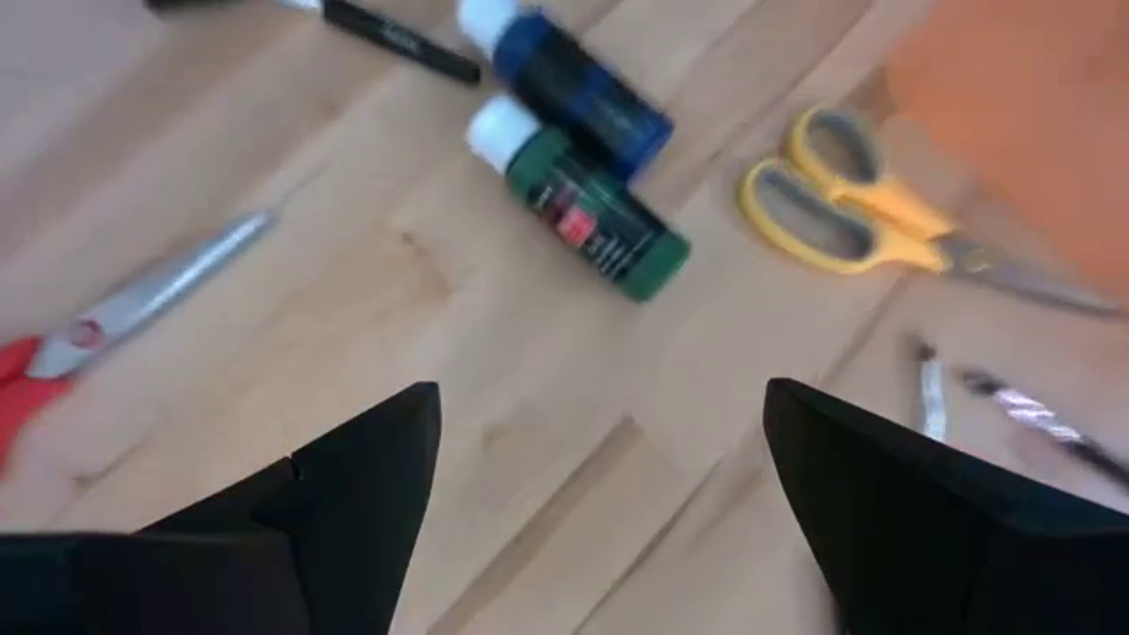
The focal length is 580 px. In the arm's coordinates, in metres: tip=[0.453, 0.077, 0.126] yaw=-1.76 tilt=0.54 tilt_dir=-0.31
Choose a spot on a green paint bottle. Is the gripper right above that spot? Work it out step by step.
Green paint bottle: at (590, 210)
Going straight down, the gripper lands at: (561, 414)
Gap right in the picture ≈ 0.008 m
Gap up in the picture ≈ 0.077 m
Picture right, in the arm's axes = (cos(yaw), sin(yaw)) = (cos(-1.76), sin(-1.76)) = (-0.188, -0.982)
Picture up, in the arm's axes = (-sin(yaw), cos(yaw)) = (0.982, -0.188)
Move = gap right × picture right + gap up × picture up = 0.008 × (-0.188, -0.982) + 0.077 × (0.982, -0.188) = (0.074, -0.022) m
Goal = tip + move = (0.453, 0.077) + (0.074, -0.022) = (0.527, 0.055) m
Distance to move = √(0.074² + (-0.022)²) = 0.077 m
Lined up (within 0.02 m)? 0.077 ≥ 0.02, so no
